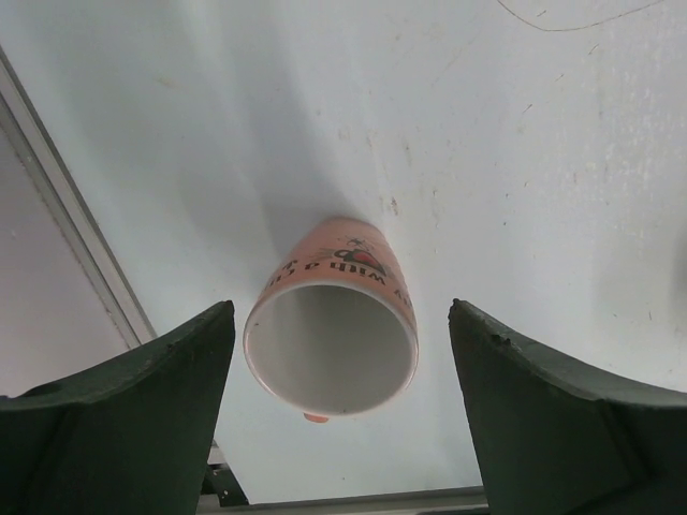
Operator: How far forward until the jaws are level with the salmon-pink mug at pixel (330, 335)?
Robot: 0.019 metres
